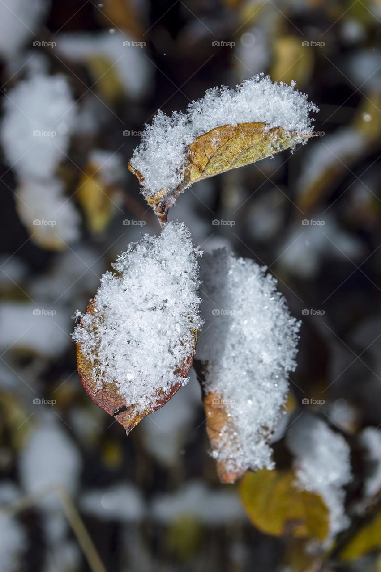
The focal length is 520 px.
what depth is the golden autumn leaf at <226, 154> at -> ~7.9 centimetres
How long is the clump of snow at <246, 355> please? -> ~4.0 centimetres
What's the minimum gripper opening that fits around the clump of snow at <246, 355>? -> ~1.9 centimetres
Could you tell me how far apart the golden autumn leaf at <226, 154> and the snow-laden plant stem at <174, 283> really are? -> ~2.1 centimetres
